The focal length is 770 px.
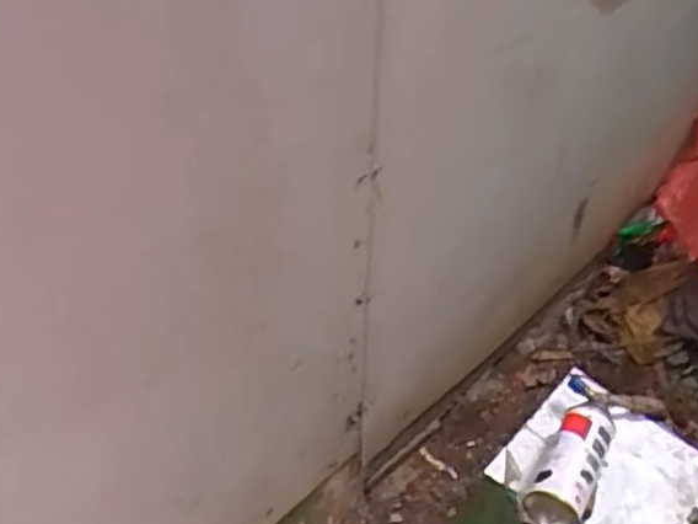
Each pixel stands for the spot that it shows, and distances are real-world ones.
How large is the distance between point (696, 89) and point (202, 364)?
1291mm

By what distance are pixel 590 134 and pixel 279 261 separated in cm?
76.6

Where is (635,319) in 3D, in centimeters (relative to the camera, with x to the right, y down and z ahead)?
(61.1, 12.2, 167.9)

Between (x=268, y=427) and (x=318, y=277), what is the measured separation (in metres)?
0.22

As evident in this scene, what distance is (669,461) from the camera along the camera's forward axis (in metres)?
1.03

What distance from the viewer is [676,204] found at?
1604mm

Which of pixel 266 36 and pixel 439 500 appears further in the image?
pixel 439 500

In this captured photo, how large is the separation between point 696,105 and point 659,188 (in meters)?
0.19

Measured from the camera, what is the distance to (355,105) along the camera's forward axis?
2.661ft

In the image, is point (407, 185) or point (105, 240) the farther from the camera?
point (407, 185)

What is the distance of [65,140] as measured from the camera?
44.4 centimetres

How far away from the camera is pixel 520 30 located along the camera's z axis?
3.455 ft

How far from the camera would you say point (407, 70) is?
935mm

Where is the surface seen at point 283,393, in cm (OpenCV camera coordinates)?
(-8.8, 17.2, 100.6)

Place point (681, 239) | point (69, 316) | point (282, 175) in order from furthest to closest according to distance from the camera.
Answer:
point (681, 239)
point (282, 175)
point (69, 316)

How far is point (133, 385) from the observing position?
757mm

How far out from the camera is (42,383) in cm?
69.9

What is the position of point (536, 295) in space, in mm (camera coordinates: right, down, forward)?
(373, 67, 1560)

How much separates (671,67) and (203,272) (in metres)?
1.14

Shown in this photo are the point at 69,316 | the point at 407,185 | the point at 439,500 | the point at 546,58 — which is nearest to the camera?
the point at 69,316

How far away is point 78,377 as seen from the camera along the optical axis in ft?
2.34

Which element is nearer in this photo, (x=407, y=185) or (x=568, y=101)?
(x=407, y=185)

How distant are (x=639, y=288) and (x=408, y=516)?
72.3 centimetres
